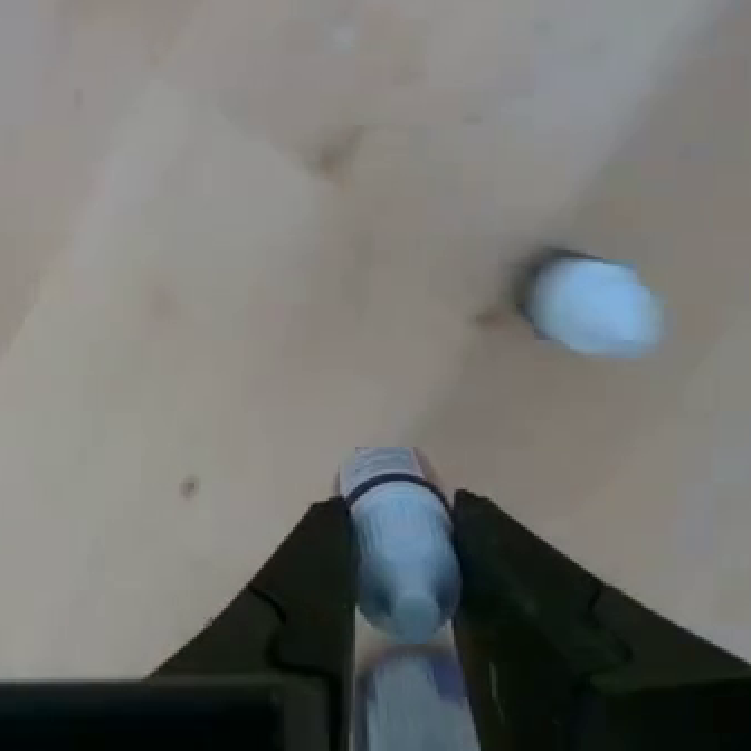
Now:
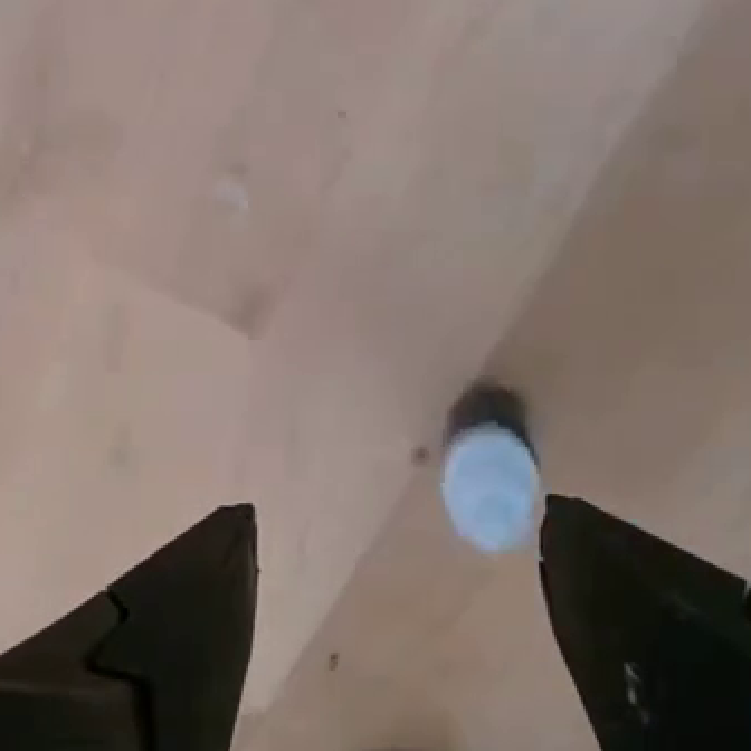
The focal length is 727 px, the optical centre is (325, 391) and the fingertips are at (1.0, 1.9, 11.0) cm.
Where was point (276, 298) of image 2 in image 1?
[358, 153]
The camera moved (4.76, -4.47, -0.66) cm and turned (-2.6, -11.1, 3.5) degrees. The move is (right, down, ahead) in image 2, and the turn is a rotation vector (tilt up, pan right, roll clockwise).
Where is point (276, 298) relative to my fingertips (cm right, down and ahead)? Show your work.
Same point in image 1: (358, 153)
Lens distortion: small
With the camera's turn undone = (358, 153) rotated by (2.6, 11.1, -3.5) degrees = (487, 103)
Shift in x = 487 − 276 = 211 px
Pixels from centre = 487 − 325 = 162 px
Depth = (focal length × move right − pixels from centre × move ahead) / shift = (727 × 4.76 − 162 × (-0.66)) / 211 = (3460.52 − (-106.92)) / 211 = 3567.44 / 211 = 16.9 cm
Right of the camera = (x − centre x) × depth / focal length = (276 − 325) × 16.9 / 727 = -1.1 cm
Down from the camera = (y − centre y) × depth / focal length = (298 − 391) × 16.9 / 727 = -2.2 cm
Offset = (right, down, depth) − fingertips = (-1.1, -2.2, 16.9) − (1.0, 1.9, 11.0) = (-2.1, -4.1, 5.9) cm
Would closing now pinch that exact spot? no
